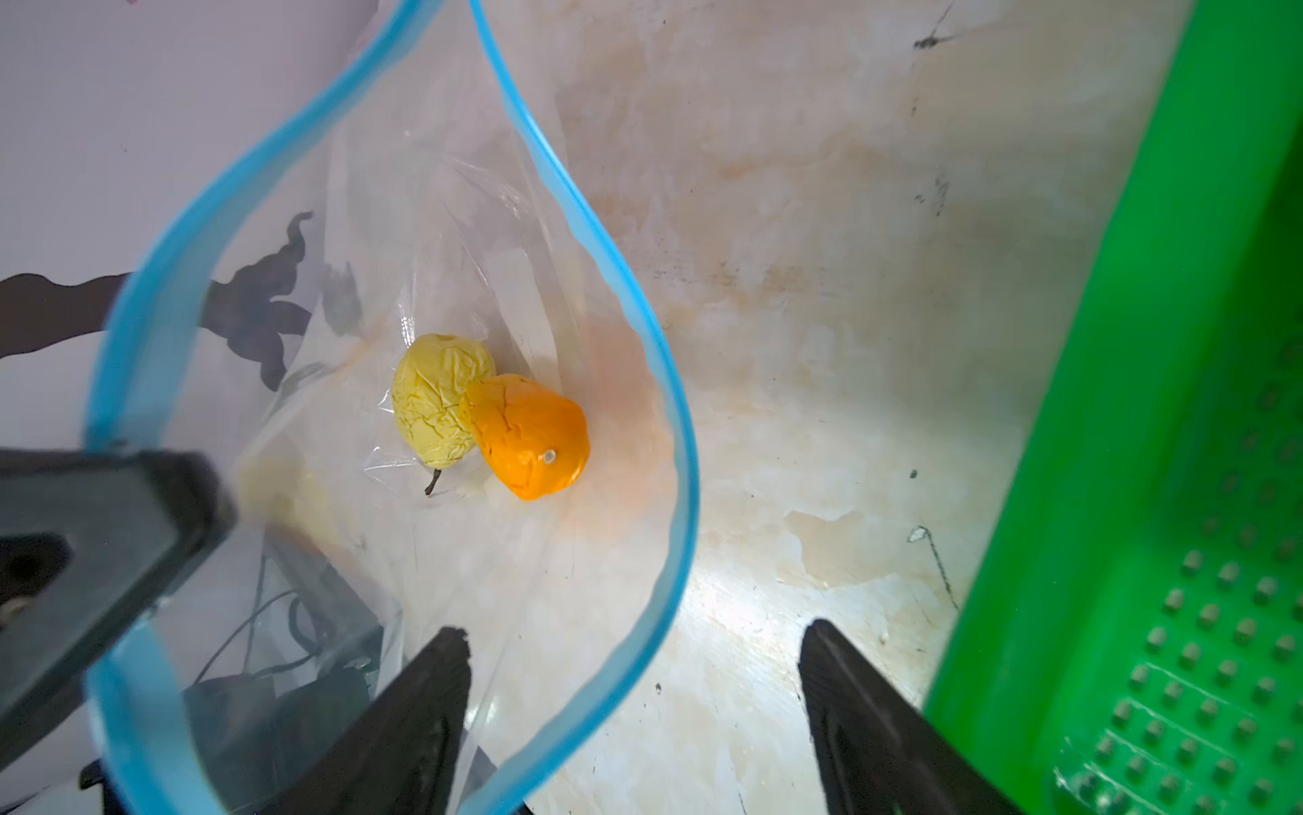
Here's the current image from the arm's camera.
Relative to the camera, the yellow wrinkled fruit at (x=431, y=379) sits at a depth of 10 inches.
